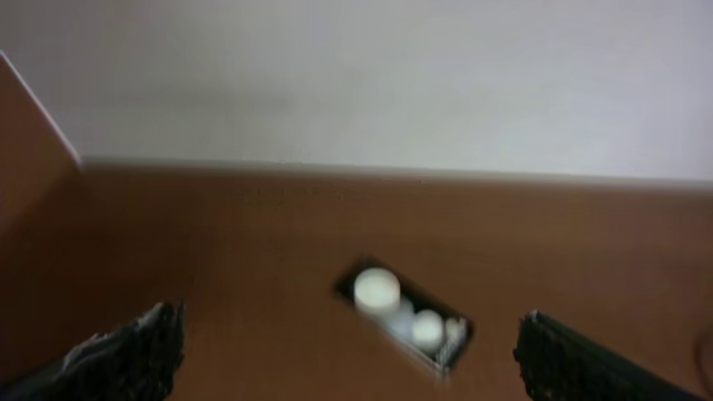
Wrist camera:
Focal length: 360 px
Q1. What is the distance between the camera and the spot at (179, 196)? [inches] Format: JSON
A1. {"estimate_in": 23.5}

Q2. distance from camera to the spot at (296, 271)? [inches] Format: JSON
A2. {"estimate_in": 19.0}

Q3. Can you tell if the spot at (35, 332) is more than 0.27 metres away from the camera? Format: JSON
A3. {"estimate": true}

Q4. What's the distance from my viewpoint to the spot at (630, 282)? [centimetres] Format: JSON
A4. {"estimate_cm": 45.8}

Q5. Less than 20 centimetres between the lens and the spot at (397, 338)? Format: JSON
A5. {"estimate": false}

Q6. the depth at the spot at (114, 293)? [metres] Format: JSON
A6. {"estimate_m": 0.462}

